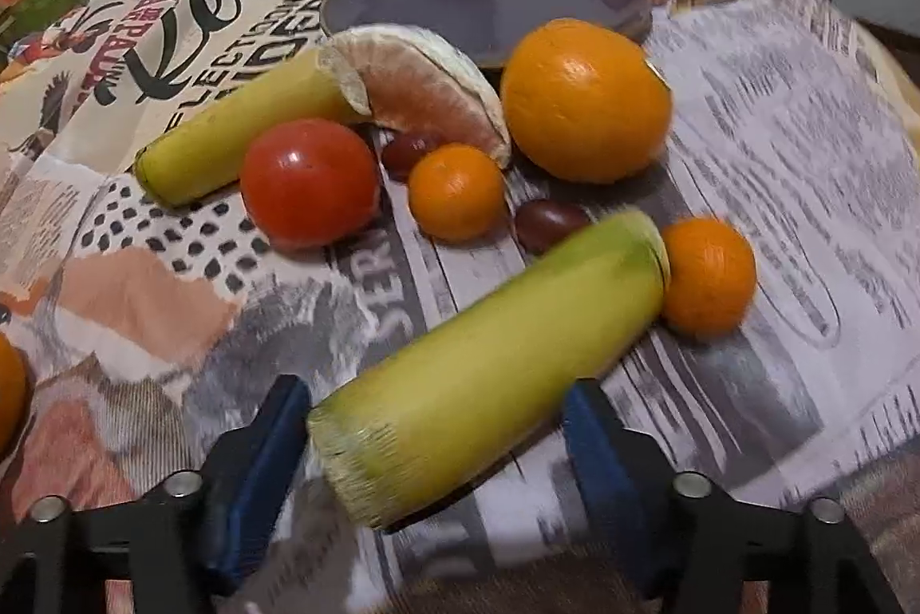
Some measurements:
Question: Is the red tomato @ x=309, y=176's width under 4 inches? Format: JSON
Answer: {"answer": true}

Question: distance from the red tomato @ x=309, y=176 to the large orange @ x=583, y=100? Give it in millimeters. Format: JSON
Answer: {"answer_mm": 94}

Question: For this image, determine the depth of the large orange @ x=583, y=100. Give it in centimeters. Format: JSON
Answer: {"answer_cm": 15.2}

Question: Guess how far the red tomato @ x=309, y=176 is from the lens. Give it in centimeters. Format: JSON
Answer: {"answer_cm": 15.6}

